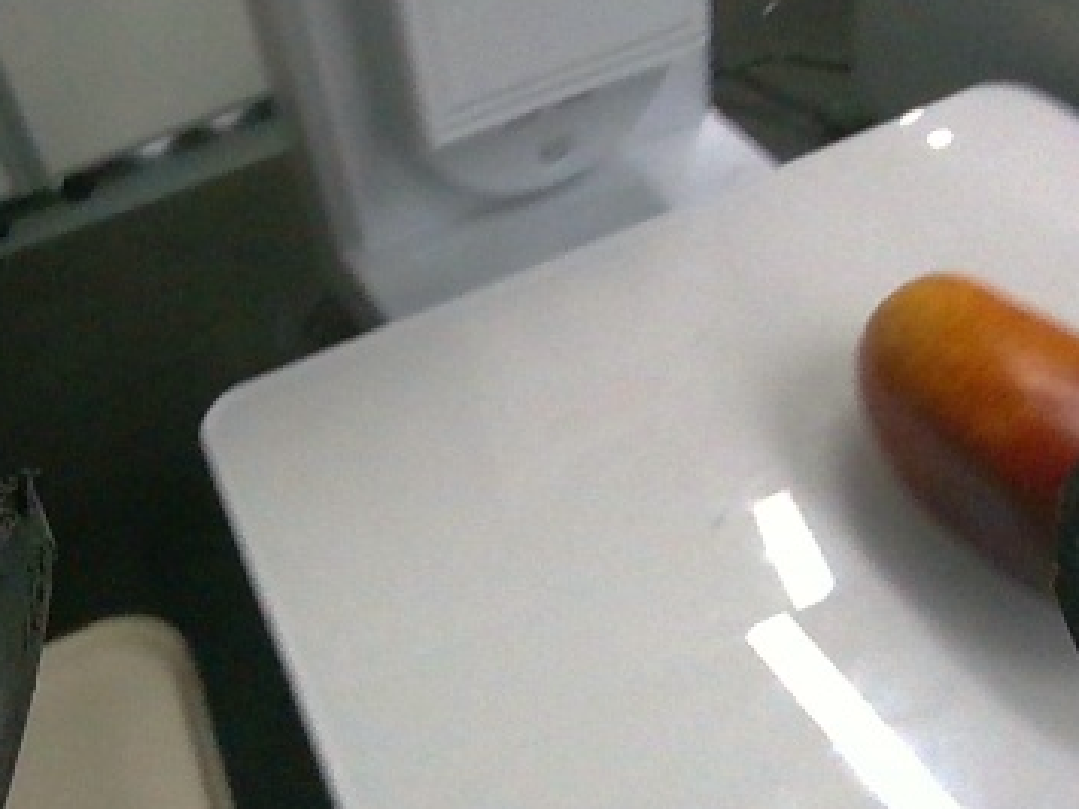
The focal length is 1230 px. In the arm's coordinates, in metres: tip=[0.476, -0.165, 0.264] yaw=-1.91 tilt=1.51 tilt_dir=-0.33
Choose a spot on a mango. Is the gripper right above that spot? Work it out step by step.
Mango: pixel (1028, 412)
Spot straight below the gripper: below the image
Gap right in the image ≈ 0.116 m
Gap up in the image ≈ 0.156 m
Image right, in the arm's axes = (cos(yaw), sin(yaw)) = (cos(-1.91), sin(-1.91)) = (-0.333, -0.943)
Image up, in the arm's axes = (-sin(yaw), cos(yaw)) = (0.943, -0.333)
Move = gap right · image right + gap up · image up = 0.116 · (-0.333, -0.943) + 0.156 · (0.943, -0.333) = (0.108, -0.161) m
New position = tip + move = (0.476, -0.165) + (0.108, -0.161) = (0.584, -0.326) m
Distance to move = √(0.108² + (-0.161)²) = 0.194 m
Lined up (within 0.02 m)? 0.194 ≥ 0.02, so no
